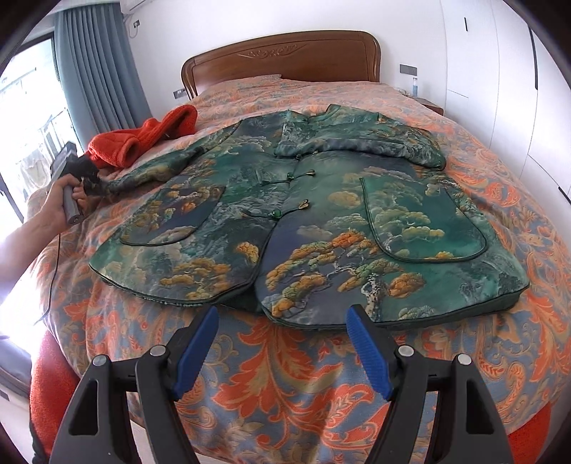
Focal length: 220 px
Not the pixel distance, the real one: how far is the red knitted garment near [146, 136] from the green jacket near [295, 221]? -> 31.0 inches
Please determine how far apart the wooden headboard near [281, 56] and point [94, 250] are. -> 79.0 inches
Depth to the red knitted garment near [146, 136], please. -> 25.5 inches
